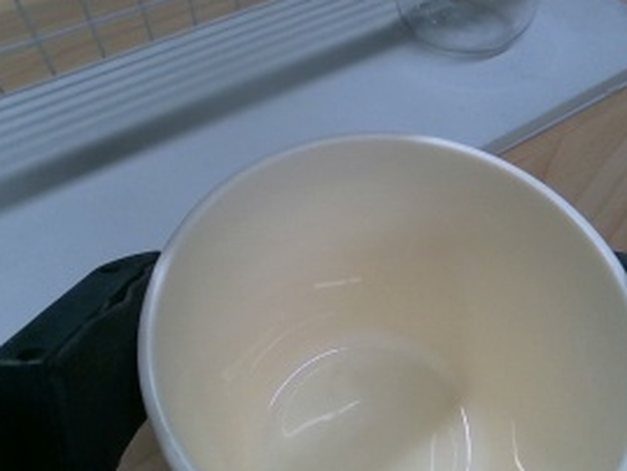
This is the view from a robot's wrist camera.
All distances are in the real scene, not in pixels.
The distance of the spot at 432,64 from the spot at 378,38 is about 3.4 centimeters.
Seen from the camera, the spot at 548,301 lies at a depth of 9.4 centimeters.
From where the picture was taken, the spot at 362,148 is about 9.9 centimeters away.
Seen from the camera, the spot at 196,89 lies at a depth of 24.5 centimeters.
